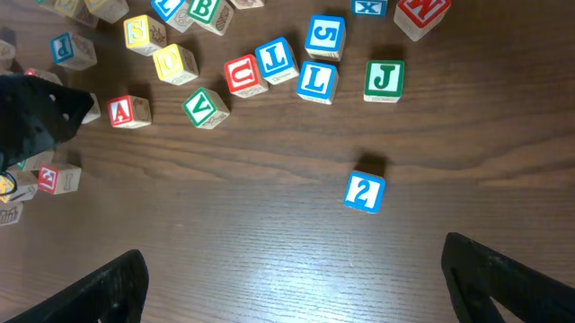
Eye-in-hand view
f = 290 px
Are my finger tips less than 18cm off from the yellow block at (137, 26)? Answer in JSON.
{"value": false}

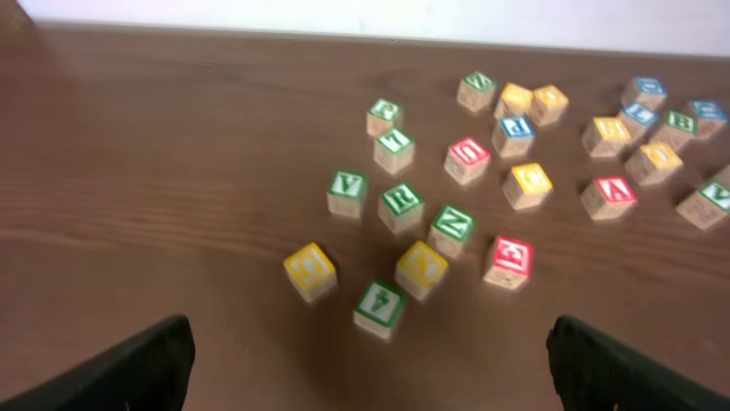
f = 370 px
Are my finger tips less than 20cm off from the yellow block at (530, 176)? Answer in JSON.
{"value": false}

